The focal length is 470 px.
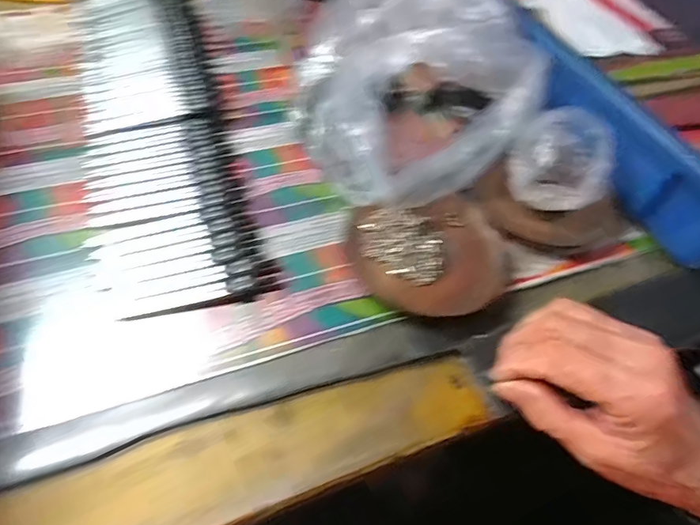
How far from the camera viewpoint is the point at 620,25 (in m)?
0.538

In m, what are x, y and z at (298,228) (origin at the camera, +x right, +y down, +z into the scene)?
(-0.039, -0.025, 0.346)

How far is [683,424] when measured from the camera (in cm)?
22.6

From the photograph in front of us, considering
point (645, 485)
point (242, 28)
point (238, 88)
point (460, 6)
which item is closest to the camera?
point (645, 485)

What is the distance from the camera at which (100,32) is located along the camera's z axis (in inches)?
17.90

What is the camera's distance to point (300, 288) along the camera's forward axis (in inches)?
12.80

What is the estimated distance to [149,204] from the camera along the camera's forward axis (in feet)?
1.162

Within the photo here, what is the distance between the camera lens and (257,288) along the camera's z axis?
1.045ft

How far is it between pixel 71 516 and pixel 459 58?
43.8cm

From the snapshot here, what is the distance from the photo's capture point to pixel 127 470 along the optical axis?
0.830 feet

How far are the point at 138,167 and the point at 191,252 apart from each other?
0.324ft

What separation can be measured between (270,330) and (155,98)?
0.244m

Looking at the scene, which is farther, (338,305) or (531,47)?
(531,47)

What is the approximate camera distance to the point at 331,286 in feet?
1.067

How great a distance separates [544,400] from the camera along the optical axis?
249 mm

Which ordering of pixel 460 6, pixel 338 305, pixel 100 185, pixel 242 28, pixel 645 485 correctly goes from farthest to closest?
pixel 242 28 → pixel 460 6 → pixel 100 185 → pixel 338 305 → pixel 645 485

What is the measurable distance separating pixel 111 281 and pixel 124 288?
0.44 inches

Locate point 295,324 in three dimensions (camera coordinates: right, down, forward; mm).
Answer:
(-37, 41, 312)

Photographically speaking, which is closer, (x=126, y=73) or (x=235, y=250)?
(x=235, y=250)

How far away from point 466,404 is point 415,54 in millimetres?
298

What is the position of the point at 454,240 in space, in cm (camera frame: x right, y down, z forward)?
(7.7, -1.6, 35.0)

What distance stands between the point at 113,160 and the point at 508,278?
32.1cm
